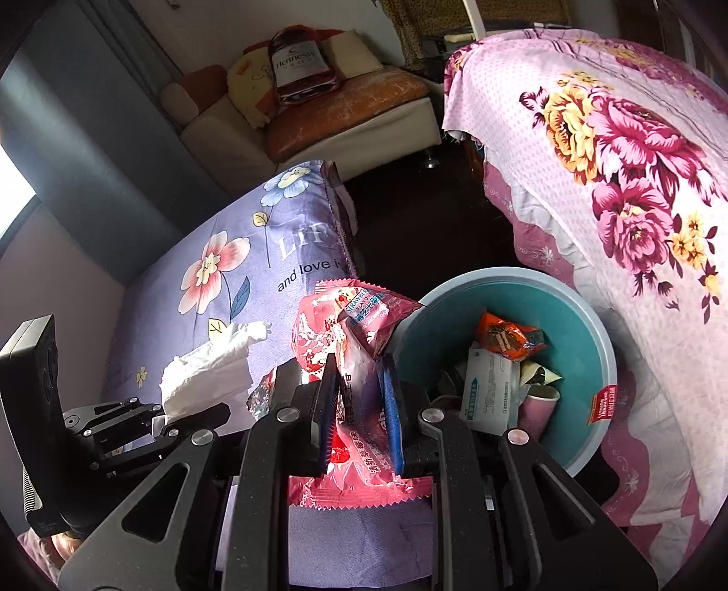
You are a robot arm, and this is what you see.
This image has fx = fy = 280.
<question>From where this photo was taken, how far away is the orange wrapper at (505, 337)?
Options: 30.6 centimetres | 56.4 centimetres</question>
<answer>30.6 centimetres</answer>
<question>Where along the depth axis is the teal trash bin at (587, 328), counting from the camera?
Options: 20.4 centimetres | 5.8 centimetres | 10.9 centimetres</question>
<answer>20.4 centimetres</answer>
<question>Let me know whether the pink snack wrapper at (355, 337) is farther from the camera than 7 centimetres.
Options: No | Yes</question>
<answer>Yes</answer>
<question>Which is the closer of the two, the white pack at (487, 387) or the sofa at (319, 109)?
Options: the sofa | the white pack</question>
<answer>the white pack</answer>
